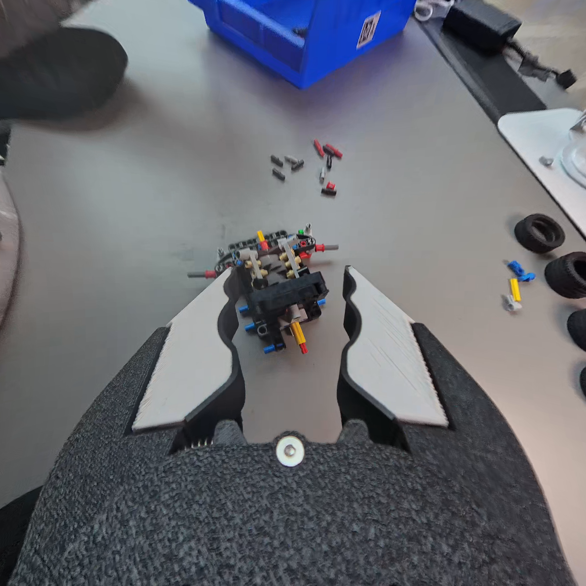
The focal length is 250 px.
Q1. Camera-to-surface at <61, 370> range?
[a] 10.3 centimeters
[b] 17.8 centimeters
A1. b

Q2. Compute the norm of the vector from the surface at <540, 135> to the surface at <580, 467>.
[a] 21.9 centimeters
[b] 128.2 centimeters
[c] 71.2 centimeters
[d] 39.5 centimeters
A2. d

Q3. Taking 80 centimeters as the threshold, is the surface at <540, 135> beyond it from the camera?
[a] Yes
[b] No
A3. b

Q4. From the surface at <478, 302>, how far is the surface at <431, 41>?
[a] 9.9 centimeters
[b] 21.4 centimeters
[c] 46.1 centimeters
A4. c

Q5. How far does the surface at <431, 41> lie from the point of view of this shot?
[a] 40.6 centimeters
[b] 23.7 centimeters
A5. a

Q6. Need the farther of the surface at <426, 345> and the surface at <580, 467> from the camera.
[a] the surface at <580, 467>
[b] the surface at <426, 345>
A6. a

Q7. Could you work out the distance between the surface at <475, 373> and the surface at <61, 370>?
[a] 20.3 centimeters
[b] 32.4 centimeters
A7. b

